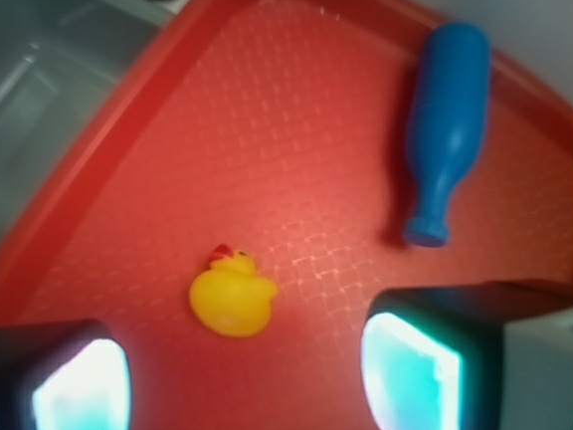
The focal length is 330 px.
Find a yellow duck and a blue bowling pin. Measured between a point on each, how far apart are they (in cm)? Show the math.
Yellow duck: at (233, 297), depth ~ 11.8 cm
Blue bowling pin: at (450, 130), depth ~ 13.1 cm
Gap in the image plane ~ 10.9 cm
Depth gap = 13.1 - 11.8 = 1.3 cm
Distance = sqrt(gap in the image plane**2 + depth gap**2) = sqrt(10.9**2 + 1.3**2) = 11.0 cm
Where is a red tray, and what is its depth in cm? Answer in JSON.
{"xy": [276, 130], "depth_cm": 15.9}
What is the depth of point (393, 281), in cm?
14.5
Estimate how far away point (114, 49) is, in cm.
17.5
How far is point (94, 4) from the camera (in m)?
0.180
